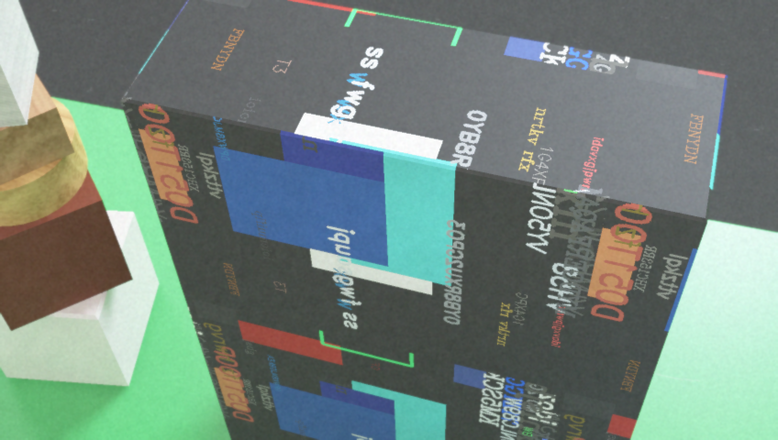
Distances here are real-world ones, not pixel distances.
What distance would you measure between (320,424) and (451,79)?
184 mm

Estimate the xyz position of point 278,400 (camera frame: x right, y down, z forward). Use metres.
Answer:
(-0.045, 0.074, 0.408)

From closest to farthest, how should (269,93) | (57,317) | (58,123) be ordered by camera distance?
(269,93) < (58,123) < (57,317)

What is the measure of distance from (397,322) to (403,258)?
3.7 cm

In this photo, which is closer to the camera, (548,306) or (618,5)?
(548,306)

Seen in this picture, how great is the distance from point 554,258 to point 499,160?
0.035m

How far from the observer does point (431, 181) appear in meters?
0.274

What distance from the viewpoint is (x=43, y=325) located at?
440mm

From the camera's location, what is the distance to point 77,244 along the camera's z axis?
1.347 ft

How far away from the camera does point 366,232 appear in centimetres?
30.1

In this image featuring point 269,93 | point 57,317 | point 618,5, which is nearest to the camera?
point 269,93

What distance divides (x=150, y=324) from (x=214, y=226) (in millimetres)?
194

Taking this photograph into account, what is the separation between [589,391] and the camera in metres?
0.332

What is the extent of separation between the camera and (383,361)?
14.10 inches

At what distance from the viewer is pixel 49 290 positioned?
0.421m

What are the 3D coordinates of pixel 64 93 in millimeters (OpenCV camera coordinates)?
(-490, -191, 1505)

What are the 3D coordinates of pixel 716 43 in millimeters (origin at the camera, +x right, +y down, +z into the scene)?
(505, -273, 1538)

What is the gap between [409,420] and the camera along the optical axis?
387 mm

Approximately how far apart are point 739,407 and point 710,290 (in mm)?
66

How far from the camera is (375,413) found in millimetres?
391

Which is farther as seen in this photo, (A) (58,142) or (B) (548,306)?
(A) (58,142)

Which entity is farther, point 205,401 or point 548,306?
point 205,401

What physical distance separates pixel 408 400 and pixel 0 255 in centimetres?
17.1
